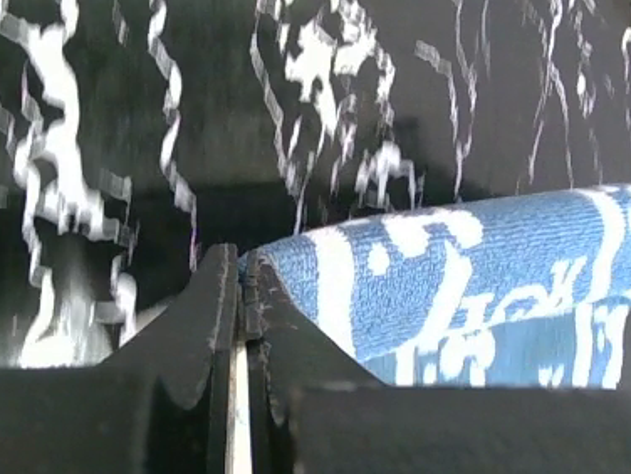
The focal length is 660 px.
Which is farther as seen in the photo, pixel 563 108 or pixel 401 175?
pixel 563 108

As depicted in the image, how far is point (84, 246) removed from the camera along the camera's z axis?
20.0cm

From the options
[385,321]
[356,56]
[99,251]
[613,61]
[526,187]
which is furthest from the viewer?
[613,61]

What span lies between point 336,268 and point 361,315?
0.050 feet

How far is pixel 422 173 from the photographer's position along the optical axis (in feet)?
0.918

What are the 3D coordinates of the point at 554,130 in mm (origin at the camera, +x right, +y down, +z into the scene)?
(116, -53, 328)

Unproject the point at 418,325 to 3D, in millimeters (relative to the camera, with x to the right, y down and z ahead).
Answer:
(28, 24, 188)

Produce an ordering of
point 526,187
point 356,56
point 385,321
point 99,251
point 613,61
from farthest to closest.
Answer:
point 613,61 → point 526,187 → point 356,56 → point 99,251 → point 385,321

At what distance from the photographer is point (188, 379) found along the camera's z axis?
0.265ft

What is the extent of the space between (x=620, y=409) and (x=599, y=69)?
35.1cm

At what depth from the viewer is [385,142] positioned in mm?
267

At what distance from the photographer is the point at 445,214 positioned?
0.198 m

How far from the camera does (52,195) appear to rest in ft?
0.632

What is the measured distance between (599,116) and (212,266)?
0.927 feet

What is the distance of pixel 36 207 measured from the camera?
190 mm

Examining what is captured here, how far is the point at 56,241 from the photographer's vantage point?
0.195m

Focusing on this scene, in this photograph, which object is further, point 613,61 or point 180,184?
point 613,61

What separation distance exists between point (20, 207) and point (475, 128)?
19.7cm

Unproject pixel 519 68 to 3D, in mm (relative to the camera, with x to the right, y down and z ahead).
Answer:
(95, -79, 310)

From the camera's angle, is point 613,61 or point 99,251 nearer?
point 99,251

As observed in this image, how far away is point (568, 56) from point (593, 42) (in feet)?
0.073

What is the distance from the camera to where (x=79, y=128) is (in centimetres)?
19.5

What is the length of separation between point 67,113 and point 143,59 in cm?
3.1
